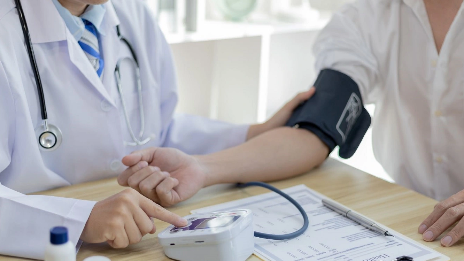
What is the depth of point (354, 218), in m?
1.033
